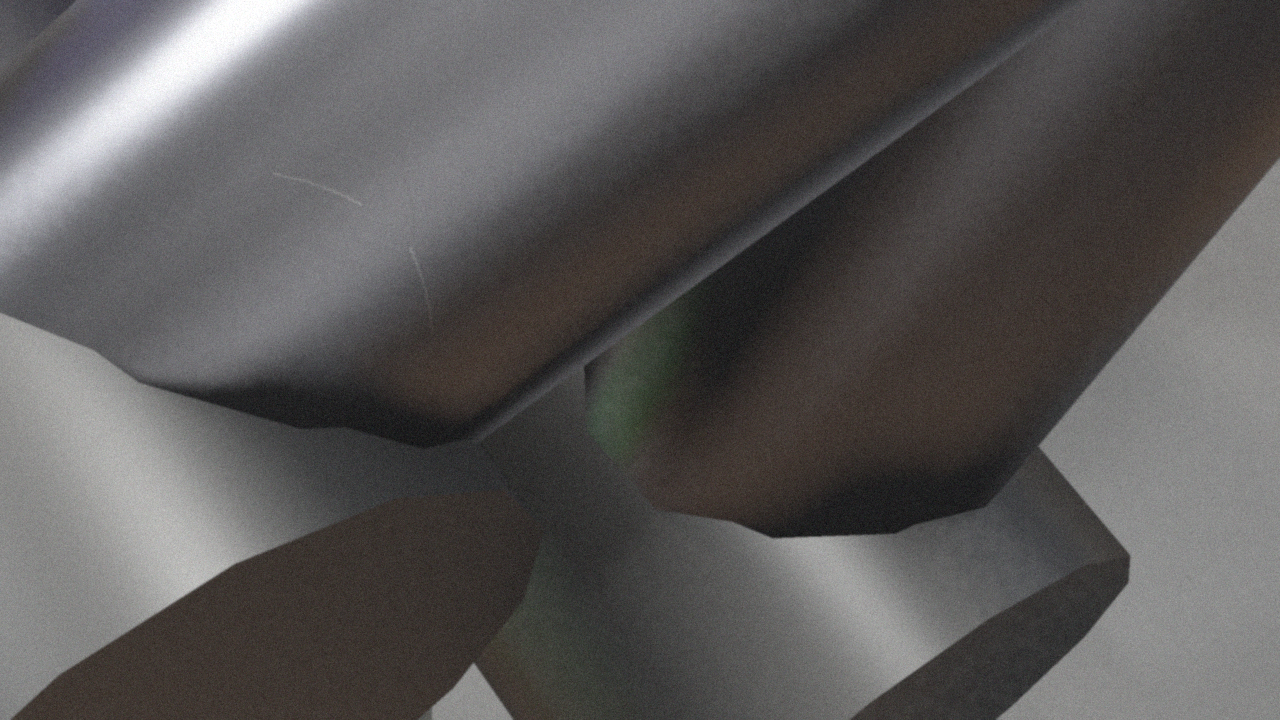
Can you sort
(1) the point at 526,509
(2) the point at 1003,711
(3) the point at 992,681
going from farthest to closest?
(2) the point at 1003,711
(3) the point at 992,681
(1) the point at 526,509

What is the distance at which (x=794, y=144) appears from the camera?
0.23 metres

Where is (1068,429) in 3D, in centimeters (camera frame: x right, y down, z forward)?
(10.3, 1.7, 53.3)

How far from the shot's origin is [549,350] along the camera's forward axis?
9.89 inches

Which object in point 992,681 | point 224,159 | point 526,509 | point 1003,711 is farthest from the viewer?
point 1003,711

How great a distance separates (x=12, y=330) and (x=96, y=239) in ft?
0.05

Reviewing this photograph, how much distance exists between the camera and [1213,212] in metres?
0.28

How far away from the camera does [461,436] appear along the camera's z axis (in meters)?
0.27

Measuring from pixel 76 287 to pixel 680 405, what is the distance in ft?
0.32

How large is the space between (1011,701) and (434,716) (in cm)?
13.8

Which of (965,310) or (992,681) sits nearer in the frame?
(965,310)

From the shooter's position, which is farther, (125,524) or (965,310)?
(965,310)

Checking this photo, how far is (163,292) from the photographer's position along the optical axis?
0.791 ft

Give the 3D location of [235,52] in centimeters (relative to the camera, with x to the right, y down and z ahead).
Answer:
(-4.3, -3.3, 23.4)

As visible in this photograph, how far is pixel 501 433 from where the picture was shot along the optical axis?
0.33m

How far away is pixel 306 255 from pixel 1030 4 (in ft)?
0.26

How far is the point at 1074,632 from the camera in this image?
1.209ft

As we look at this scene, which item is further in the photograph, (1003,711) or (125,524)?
(1003,711)

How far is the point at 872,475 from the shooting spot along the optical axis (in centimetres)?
30.6

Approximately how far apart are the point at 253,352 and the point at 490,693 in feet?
0.79

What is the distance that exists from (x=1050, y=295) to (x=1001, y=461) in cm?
4.0

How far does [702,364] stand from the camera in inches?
12.01

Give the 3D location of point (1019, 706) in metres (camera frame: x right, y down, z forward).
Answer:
(0.087, 0.079, 0.505)
